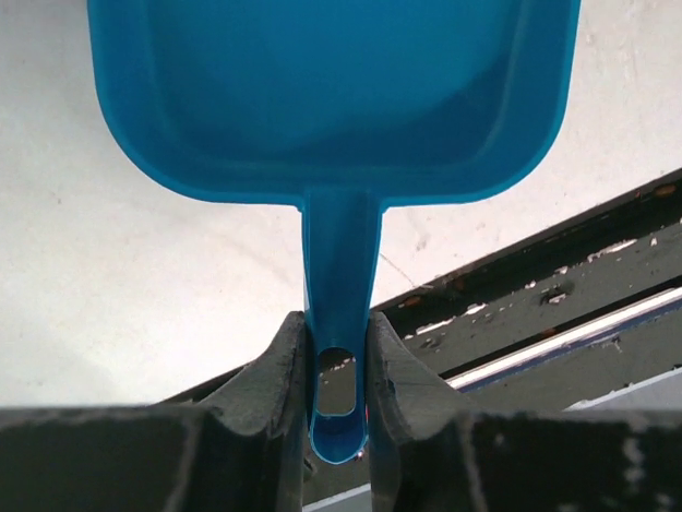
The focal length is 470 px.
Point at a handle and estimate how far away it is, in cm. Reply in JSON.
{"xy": [341, 213], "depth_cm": 12.1}
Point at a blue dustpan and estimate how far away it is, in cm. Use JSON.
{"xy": [337, 108], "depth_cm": 12.9}
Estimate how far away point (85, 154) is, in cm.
17.5
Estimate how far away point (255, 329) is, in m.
0.237
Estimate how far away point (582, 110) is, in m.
0.191
